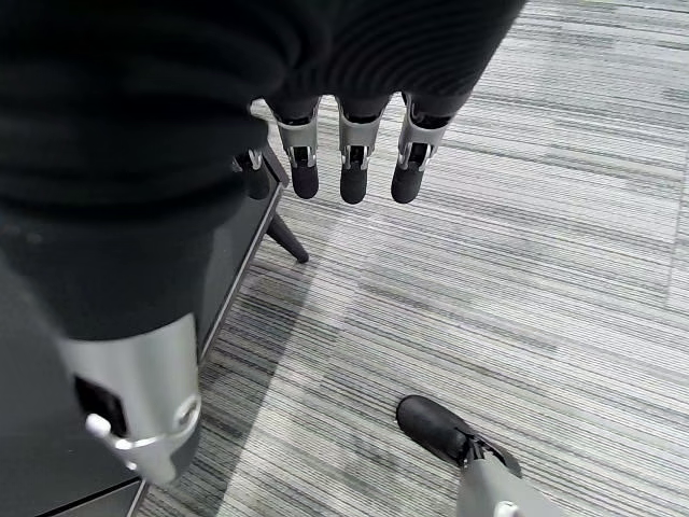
What's the distance from my viewpoint to the spot at (635,205)? In cm, please. Tell me briefly.
Answer:
I'd say 57cm.
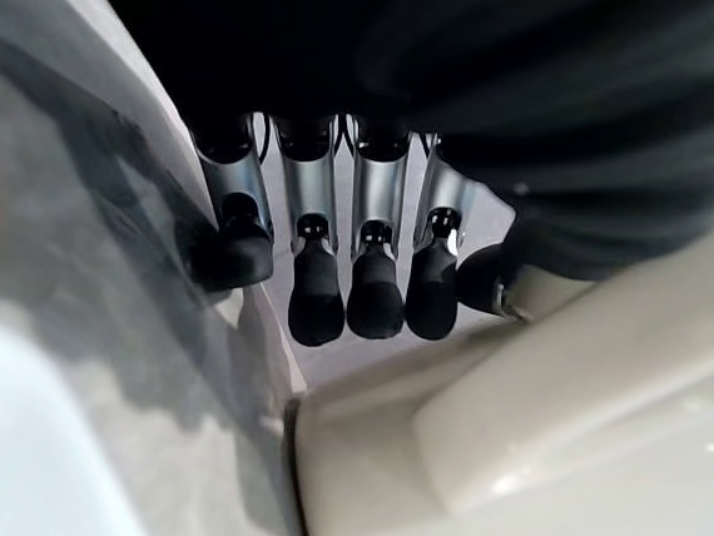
What's the distance from my viewpoint to the spot at (145,490)? In cm, please. Tell me briefly.
Answer:
I'd say 6cm.
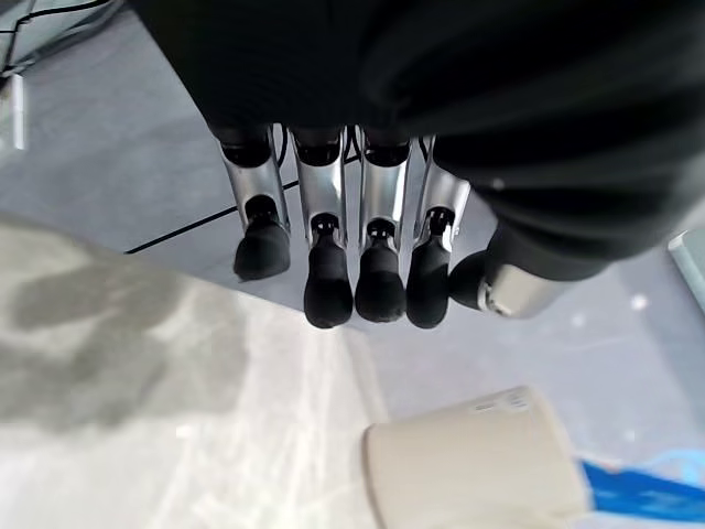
What's the distance from my viewpoint to the spot at (267,183)? In cm, please. Tell me briefly.
Answer:
I'd say 13cm.
